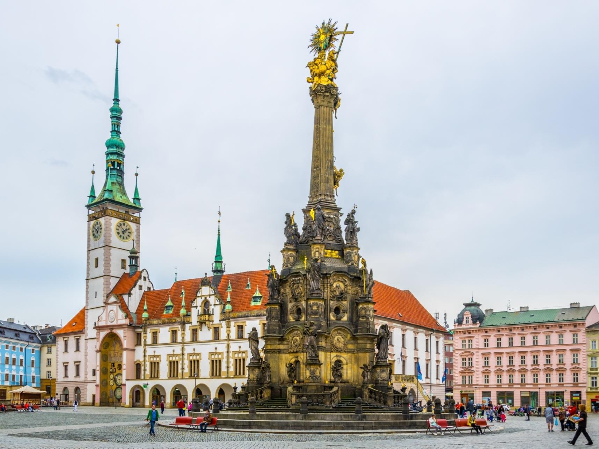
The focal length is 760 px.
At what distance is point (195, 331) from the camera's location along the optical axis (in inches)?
2956

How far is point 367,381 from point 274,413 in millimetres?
5391

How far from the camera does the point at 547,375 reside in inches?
3082

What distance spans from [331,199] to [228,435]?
14609mm

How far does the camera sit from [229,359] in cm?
7160

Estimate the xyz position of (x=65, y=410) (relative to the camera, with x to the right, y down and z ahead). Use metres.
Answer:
(-20.17, 16.07, 65.03)

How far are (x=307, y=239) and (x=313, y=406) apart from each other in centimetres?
882

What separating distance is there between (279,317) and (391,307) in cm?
4067

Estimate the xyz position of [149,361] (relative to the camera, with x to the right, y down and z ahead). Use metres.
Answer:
(-15.58, 14.23, 78.34)

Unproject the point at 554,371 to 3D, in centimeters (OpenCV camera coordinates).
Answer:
(2606, 1501, 7779)

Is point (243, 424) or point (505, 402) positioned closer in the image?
point (243, 424)

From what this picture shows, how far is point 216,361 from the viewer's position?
72.8 meters

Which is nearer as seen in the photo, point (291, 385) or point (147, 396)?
point (291, 385)

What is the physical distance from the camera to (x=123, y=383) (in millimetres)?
79126

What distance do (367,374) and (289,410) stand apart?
4433 mm

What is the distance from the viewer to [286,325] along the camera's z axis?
36738 millimetres

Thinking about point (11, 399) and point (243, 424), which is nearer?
point (243, 424)

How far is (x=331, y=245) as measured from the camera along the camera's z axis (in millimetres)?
37815

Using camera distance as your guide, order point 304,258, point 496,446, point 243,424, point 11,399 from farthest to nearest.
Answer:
point 11,399 > point 304,258 > point 243,424 > point 496,446

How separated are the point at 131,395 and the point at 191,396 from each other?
836 centimetres

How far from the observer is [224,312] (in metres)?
73.1

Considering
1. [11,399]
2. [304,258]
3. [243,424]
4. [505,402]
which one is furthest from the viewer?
[505,402]

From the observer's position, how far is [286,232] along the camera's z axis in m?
38.9
